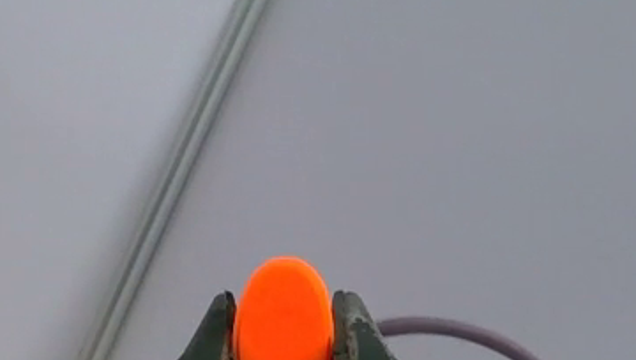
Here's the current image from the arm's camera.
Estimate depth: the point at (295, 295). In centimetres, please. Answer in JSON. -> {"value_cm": 11.5}
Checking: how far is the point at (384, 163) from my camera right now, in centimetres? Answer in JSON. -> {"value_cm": 89.9}
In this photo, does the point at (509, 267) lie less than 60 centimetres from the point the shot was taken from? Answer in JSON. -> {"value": false}
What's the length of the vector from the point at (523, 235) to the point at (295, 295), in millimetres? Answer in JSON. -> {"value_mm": 745}
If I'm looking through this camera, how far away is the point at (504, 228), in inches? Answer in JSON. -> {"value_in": 32.8}
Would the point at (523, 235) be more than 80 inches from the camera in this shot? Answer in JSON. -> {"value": false}
